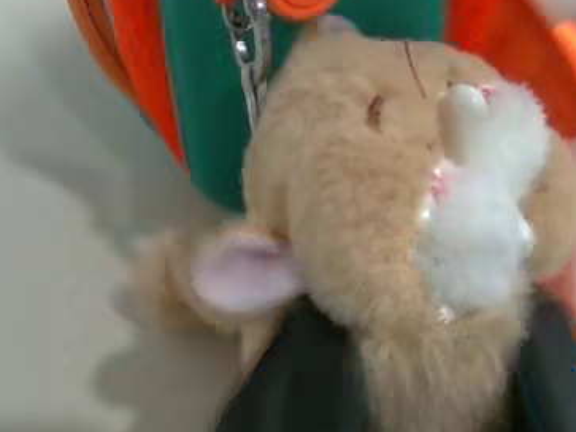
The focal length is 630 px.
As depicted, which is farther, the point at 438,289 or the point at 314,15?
the point at 314,15

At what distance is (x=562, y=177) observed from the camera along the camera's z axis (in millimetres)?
92

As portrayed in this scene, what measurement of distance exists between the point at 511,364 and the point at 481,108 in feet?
0.124

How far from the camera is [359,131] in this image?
3.37 inches

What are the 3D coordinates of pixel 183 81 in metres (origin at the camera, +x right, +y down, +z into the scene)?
(-0.021, -0.027, 0.132)

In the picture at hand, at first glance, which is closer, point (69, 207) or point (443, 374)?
point (443, 374)

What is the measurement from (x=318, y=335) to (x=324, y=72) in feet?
0.140

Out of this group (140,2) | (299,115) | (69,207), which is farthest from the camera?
(69,207)

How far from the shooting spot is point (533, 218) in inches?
3.37

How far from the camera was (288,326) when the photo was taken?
0.076 m

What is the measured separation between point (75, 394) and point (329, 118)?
0.102m

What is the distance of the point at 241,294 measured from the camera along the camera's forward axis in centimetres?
8.6

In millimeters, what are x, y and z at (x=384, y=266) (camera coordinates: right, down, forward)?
(11, 6, 72)

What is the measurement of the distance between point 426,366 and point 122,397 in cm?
10.4

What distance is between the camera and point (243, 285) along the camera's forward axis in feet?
0.284

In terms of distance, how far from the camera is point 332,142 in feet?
0.279

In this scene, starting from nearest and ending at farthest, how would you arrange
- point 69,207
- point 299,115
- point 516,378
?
1. point 516,378
2. point 299,115
3. point 69,207

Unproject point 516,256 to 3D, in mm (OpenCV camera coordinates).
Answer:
(28, 5, 75)

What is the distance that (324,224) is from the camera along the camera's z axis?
7.9 cm

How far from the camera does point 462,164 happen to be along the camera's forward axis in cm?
8.3

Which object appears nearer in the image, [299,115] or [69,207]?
[299,115]

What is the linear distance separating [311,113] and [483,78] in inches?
1.10

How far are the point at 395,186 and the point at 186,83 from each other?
68 millimetres
